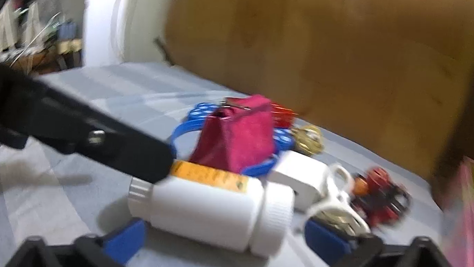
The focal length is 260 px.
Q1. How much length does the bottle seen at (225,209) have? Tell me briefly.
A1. close to 10.3 centimeters

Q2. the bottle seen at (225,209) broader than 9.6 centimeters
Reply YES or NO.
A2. NO

